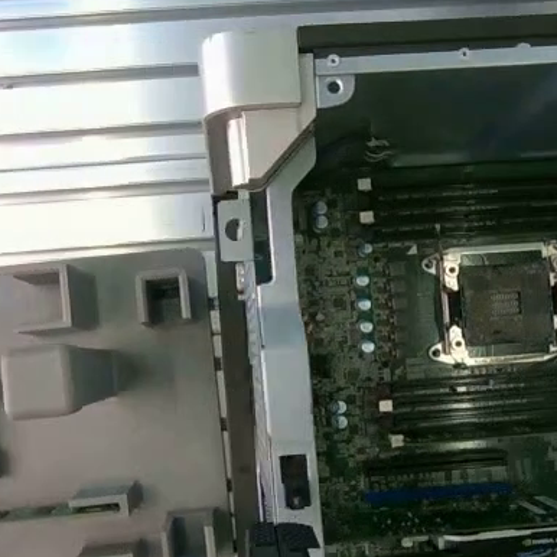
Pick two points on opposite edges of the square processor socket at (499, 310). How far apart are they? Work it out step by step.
Physical span ~ 7.4 cm
Endpoints: (495, 245), (503, 362)
Span in the image = sqrt((503 - 495)**2 + (362 - 245)**2) = 117 px
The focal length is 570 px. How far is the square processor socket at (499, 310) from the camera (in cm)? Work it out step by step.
Depth = focal length * physical span / span in the image = 570 * 7.4 / 117 = 36.1 cm
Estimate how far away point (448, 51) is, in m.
0.215
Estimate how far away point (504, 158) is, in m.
0.363
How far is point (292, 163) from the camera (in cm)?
22.6
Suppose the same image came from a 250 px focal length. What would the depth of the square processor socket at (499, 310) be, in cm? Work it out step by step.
Depth = focal length * physical span / span in the image = 250 * 7.4 / 117 = 15.8 cm
